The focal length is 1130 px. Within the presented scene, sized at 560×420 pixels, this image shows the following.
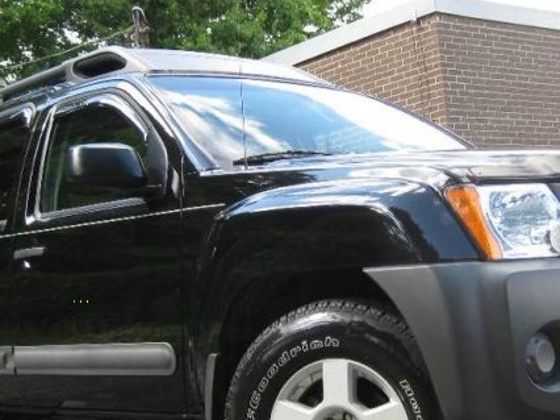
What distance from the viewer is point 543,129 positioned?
13165 millimetres

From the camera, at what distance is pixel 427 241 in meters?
3.44

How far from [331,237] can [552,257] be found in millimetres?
709

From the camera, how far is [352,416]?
11.8ft

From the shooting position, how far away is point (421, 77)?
12.3 metres

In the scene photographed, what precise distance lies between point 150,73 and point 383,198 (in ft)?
5.52

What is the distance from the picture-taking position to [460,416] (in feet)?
10.8

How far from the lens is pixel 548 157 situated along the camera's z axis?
3.58 metres

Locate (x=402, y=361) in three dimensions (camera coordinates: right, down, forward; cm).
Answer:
(38, 47, 346)

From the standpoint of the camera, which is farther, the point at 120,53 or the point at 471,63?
the point at 471,63

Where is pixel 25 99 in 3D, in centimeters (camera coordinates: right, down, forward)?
(-125, -54, 563)

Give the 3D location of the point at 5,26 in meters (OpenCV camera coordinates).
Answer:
(-5.52, -3.68, 23.11)

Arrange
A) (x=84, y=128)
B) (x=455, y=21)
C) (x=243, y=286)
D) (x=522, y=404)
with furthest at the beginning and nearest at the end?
(x=455, y=21), (x=84, y=128), (x=243, y=286), (x=522, y=404)

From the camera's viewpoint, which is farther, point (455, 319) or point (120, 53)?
point (120, 53)

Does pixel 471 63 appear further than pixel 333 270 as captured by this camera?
Yes

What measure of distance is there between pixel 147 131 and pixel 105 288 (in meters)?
0.66

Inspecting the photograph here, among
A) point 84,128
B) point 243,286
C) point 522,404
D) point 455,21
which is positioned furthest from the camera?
point 455,21

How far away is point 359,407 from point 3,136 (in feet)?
9.39

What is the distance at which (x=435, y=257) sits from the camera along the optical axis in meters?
3.41

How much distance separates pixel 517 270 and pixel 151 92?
6.37 feet

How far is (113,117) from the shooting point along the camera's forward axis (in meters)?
4.88

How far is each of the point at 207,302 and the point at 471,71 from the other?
8.81 metres

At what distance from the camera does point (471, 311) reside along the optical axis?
332cm
